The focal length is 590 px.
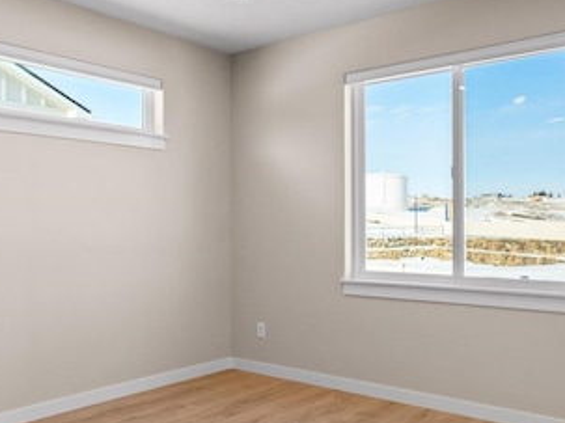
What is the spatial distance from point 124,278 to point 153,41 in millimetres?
1720

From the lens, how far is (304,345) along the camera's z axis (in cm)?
441

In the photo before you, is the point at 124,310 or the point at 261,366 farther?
the point at 261,366

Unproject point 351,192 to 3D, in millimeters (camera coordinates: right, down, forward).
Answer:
(470, -130, 4325)

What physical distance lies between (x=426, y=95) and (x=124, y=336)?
2599 millimetres

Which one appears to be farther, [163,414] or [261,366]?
[261,366]

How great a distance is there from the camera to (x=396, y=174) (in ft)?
13.7

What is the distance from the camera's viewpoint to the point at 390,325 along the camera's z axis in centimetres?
403

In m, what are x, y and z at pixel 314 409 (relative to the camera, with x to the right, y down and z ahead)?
(0.18, 1.25, 3.75)

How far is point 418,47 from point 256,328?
2378 millimetres

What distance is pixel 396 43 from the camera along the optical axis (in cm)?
407

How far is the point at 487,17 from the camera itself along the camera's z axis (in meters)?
3.74

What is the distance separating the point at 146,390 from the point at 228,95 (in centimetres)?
241

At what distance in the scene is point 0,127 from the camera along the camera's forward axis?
3230mm

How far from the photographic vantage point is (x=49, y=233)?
11.4ft

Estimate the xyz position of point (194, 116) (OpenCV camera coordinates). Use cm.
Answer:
(-70, -74, 455)

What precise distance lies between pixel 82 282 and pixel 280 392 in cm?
157

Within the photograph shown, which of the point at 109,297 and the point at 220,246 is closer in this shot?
the point at 109,297

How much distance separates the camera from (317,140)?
14.4 feet

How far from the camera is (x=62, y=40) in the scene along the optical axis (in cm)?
359

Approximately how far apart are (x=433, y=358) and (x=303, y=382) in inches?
40.0
